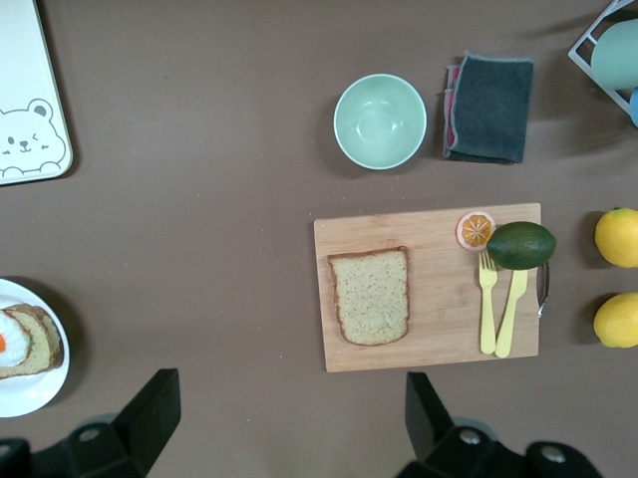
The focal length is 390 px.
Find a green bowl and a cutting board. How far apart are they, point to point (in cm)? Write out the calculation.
Green bowl: at (380, 114), depth ≈ 53.1 cm
Cutting board: at (444, 323), depth ≈ 58.4 cm
Offset across the image ≈ 31.8 cm
Depth offset = 58.4 - 53.1 = 5.3 cm
Distance = √(offset across the image² + depth offset²) = √(31.8² + 5.3²) = 32.2 cm
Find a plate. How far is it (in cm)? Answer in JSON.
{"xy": [25, 393], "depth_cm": 59.5}
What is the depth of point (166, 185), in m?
0.566
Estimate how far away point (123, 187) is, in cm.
56.7
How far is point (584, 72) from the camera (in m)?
0.532
